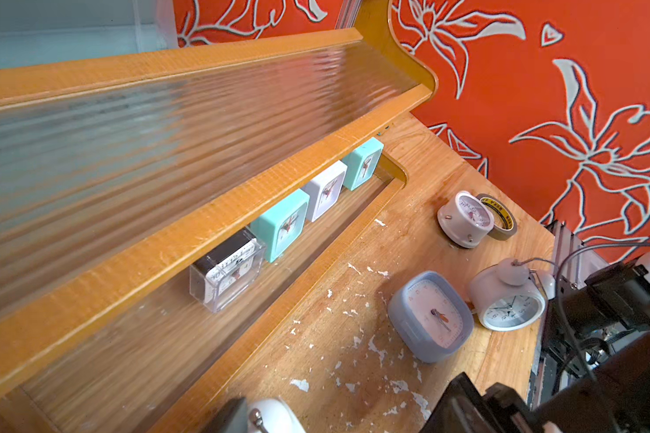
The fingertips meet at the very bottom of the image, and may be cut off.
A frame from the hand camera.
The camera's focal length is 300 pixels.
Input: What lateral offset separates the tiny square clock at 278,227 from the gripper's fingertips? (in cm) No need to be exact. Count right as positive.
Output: -6
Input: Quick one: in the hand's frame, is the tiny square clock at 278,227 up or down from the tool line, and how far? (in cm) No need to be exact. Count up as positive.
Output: -3
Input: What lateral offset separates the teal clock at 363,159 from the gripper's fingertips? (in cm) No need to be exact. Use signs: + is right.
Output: 3
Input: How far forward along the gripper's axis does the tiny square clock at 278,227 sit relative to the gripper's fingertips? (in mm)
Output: 198
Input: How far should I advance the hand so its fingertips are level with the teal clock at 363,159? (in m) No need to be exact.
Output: 0.35
